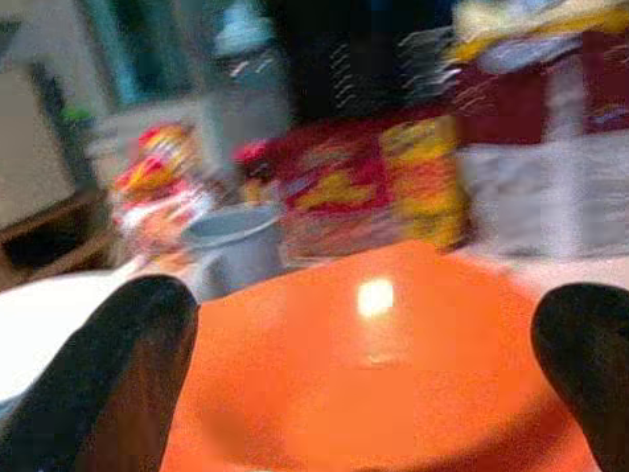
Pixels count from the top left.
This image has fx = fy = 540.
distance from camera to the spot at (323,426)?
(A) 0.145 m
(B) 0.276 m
(B) 0.276 m
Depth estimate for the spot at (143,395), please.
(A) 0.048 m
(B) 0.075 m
(B) 0.075 m
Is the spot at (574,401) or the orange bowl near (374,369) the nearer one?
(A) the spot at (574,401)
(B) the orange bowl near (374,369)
(A) the spot at (574,401)
